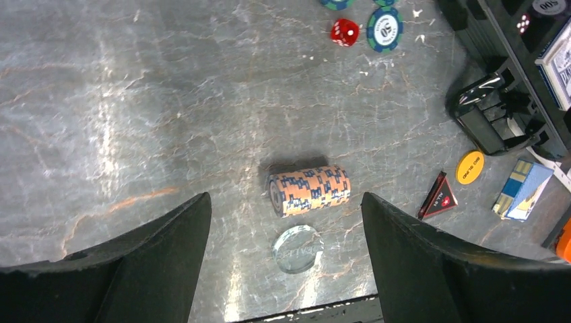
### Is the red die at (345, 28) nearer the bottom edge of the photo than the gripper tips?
No

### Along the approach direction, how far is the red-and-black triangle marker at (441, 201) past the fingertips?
12.0 cm

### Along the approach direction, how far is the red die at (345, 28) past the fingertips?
15.9 cm

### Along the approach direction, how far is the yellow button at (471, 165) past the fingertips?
16.0 cm

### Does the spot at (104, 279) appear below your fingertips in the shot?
Yes

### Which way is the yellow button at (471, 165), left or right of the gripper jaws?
Right

